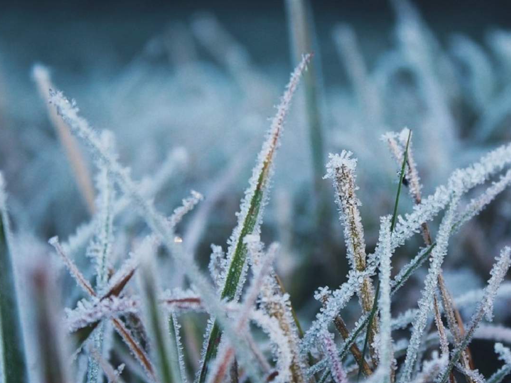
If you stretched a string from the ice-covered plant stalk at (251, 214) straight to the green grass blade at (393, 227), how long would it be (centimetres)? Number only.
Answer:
2.5
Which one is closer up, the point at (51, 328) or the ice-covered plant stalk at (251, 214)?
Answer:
point at (51, 328)
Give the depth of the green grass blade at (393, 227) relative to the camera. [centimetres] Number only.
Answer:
15.9
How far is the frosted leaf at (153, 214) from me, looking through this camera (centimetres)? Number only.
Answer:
14.4
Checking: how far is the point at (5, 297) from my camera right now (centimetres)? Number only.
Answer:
13.9
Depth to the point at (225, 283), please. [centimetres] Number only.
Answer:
15.7
